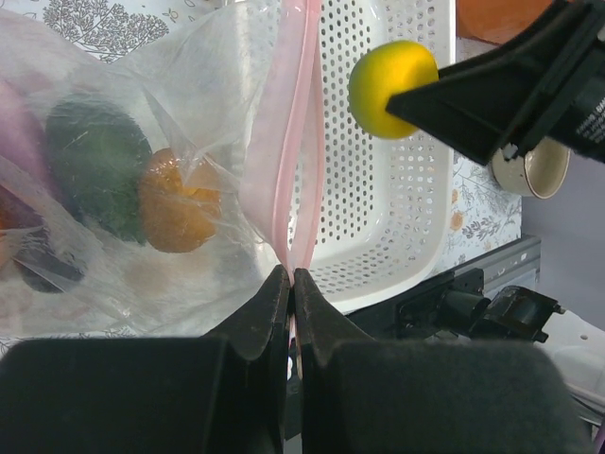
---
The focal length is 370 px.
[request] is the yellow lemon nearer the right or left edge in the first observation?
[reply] right
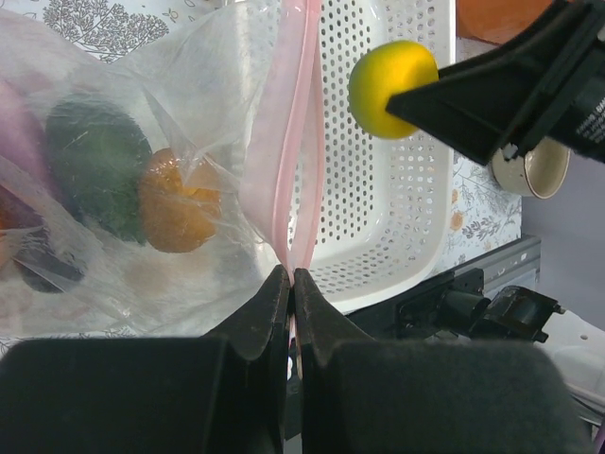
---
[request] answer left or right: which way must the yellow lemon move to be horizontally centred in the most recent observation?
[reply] left
